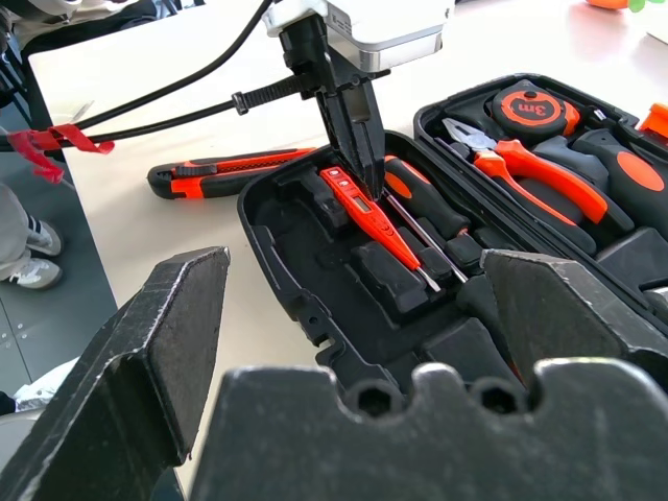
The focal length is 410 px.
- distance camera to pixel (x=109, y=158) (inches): 14
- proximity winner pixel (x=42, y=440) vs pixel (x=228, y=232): pixel (x=42, y=440)
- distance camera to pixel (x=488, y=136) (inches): 12
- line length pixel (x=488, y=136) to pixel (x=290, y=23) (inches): 7
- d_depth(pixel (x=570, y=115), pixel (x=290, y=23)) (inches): 4
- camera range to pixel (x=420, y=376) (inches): 2
